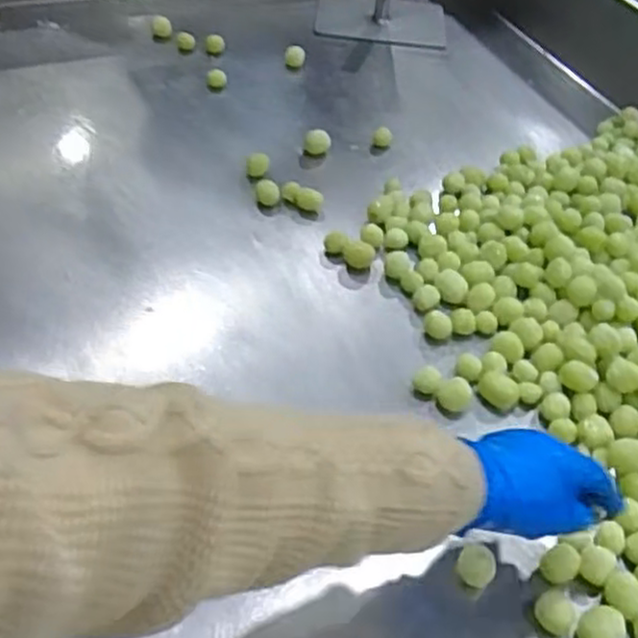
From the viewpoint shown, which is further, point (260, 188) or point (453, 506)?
point (260, 188)

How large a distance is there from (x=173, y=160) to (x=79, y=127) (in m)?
0.139

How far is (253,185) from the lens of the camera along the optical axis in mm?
868

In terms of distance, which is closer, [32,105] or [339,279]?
[339,279]

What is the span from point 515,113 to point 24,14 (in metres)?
0.761

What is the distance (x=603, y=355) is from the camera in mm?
691

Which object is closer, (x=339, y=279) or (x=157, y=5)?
(x=339, y=279)

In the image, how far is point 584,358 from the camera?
0.690 meters

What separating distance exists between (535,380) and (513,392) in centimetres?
2.8

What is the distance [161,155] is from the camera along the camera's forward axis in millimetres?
929

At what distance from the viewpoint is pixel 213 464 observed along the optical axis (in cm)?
32.0

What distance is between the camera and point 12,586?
0.785ft

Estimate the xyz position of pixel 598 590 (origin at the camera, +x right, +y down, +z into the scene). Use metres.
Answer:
(0.216, 0.206, 0.580)

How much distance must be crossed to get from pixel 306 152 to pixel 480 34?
19.31 inches

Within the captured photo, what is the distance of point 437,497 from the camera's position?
43.5cm

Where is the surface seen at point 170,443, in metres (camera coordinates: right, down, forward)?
(-0.060, 0.049, 0.317)

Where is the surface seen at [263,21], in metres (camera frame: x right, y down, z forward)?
(-0.090, -0.478, 1.138)

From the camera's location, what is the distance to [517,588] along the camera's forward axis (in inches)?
23.00

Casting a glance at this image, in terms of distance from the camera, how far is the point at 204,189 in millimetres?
883

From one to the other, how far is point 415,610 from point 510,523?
0.408 ft

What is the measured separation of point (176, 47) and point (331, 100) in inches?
10.07

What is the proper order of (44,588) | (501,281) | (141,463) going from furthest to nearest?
(501,281), (141,463), (44,588)

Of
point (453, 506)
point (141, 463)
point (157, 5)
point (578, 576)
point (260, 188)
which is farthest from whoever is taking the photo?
point (157, 5)
